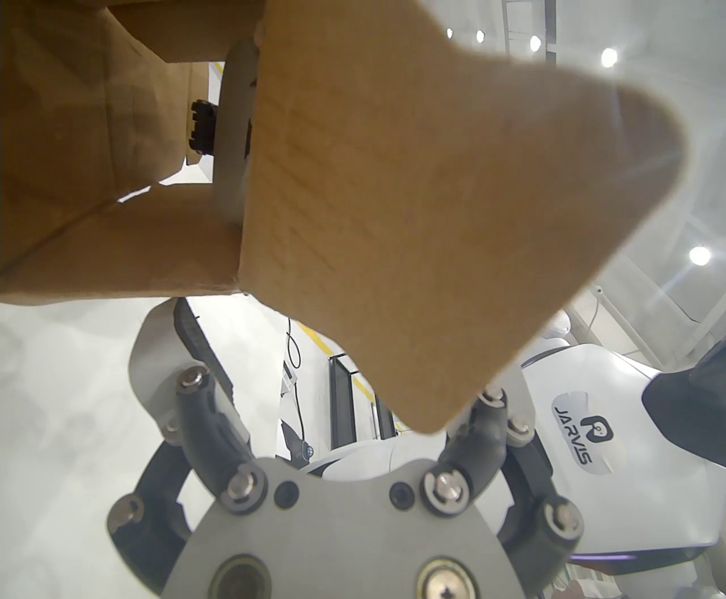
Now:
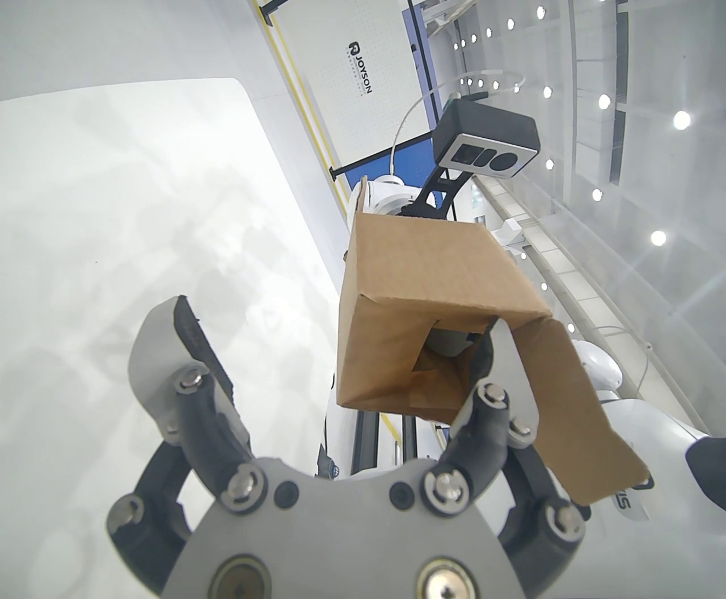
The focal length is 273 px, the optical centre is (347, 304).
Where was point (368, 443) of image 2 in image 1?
[344, 412]
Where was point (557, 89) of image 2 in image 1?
[489, 34]
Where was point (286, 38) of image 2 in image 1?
out of view
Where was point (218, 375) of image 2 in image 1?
on the gripper
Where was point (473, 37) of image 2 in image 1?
out of view
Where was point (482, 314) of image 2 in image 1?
moved
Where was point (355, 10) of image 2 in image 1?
out of view
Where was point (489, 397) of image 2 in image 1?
on the gripper
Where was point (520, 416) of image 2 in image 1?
on the gripper
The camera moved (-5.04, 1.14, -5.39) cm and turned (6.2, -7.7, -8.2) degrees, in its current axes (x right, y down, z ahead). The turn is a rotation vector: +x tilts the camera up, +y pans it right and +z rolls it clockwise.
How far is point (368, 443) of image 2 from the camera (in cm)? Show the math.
Same point in image 1: (344, 412)
Lens distortion: small
Corrected for the turn = (344, 412) rotated by (-6.2, 7.7, 8.2) degrees = (363, 449)
Shift in y = 449 - 443 = 6 px, too small to triangulate
Estimated depth: about 213.9 cm
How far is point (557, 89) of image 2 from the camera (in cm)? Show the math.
Same point in image 1: (489, 34)
Lens distortion: too large to triangulate
Estimated depth: about 384.8 cm
